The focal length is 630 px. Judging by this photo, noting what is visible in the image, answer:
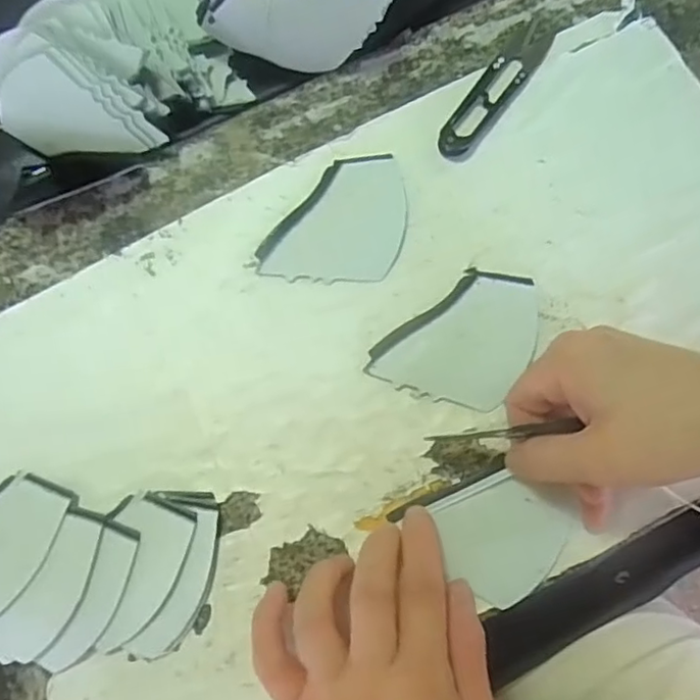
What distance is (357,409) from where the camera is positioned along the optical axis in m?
0.33

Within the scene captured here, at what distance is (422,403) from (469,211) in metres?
0.11

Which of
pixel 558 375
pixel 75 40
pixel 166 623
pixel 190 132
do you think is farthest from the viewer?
pixel 190 132

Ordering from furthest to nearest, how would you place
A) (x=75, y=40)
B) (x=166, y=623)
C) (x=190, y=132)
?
(x=190, y=132) → (x=75, y=40) → (x=166, y=623)

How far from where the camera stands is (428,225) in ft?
1.14

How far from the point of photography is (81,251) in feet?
1.16

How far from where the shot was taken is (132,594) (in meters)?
0.30

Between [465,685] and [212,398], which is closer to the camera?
[465,685]

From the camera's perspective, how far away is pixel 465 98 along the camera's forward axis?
361mm

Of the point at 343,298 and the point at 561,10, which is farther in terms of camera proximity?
the point at 561,10

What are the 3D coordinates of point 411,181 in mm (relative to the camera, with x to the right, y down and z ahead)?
(34, -94, 352)

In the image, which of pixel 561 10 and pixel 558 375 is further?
pixel 561 10

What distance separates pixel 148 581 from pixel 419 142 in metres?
0.27

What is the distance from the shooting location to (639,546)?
0.42 meters

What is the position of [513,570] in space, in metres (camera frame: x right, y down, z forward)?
(0.079, 0.106, 0.304)

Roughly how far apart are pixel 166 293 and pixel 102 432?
0.08 meters

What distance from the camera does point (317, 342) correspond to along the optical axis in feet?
1.09

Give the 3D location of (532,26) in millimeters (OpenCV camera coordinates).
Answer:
(108, -192, 375)

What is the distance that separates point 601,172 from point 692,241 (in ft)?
0.20

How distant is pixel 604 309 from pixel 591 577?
0.665 feet

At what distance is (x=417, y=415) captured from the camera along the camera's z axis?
324mm

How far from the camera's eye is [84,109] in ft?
1.13

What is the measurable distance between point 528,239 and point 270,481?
189mm
